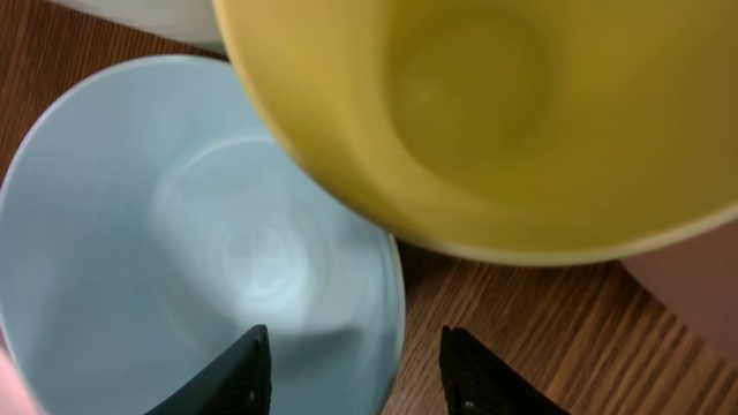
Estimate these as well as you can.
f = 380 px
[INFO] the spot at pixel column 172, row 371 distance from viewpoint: 13.4 cm.
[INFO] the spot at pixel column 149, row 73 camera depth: 9.7 cm.
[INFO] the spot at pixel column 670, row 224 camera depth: 4.0 cm.
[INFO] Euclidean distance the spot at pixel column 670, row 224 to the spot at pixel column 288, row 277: 12.0 cm.
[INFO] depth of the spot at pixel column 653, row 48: 7.3 cm.
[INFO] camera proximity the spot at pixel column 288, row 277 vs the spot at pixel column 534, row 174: The spot at pixel column 534, row 174.
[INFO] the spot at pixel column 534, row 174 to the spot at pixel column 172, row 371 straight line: 13.7 cm.
